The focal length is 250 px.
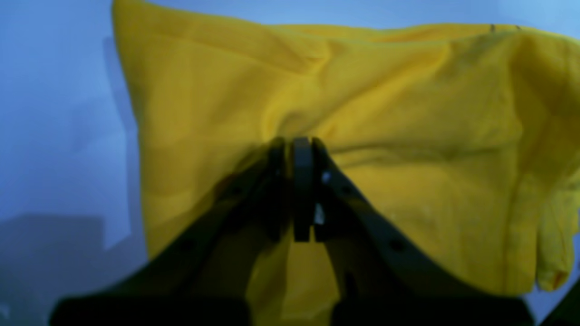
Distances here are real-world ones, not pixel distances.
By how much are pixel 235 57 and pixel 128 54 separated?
0.152ft

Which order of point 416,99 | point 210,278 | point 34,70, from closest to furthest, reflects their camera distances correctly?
point 210,278
point 34,70
point 416,99

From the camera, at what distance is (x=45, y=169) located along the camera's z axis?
104 millimetres

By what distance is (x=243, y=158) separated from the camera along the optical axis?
11.7cm

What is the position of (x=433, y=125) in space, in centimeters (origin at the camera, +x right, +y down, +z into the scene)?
(8.3, -2.4, 14.7)

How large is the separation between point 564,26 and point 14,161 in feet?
1.233

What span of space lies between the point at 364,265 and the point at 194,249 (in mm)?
46

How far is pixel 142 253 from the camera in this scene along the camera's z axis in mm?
119

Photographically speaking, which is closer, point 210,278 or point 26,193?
point 210,278

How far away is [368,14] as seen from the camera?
147 mm

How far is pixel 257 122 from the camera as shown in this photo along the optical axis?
0.119 m

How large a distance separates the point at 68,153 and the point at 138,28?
0.063 meters

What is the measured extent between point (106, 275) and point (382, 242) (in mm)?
126

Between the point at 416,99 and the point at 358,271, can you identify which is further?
the point at 416,99

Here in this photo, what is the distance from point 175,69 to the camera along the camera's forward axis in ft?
0.373

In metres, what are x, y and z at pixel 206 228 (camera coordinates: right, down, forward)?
(-0.025, 0.017, 0.068)

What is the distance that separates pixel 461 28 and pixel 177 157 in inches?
7.73

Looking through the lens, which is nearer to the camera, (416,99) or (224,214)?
(224,214)

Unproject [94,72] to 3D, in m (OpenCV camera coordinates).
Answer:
(-0.088, -0.041, 0.107)

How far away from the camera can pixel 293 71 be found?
123 mm

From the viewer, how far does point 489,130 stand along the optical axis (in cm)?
16.7

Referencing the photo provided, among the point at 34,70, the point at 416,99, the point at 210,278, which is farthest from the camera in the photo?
the point at 416,99

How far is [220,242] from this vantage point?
6.6cm
